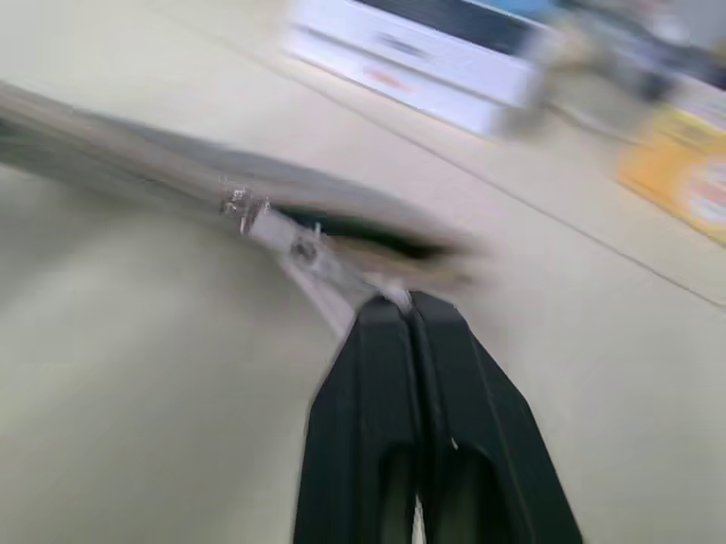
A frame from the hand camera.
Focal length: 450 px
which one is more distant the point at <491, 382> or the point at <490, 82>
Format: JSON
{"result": "point at <490, 82>"}

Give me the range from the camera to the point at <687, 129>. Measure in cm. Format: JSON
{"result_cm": 27}

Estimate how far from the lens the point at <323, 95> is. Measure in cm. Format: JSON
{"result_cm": 32}

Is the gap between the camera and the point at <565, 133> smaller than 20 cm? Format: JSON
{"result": false}

